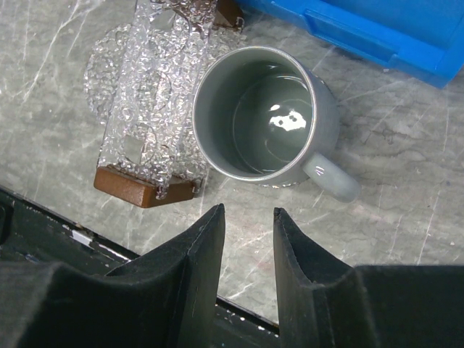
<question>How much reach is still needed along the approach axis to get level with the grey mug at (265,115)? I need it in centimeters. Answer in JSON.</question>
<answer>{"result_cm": 14.7}</answer>
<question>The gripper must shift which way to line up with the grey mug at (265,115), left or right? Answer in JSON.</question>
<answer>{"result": "right"}</answer>
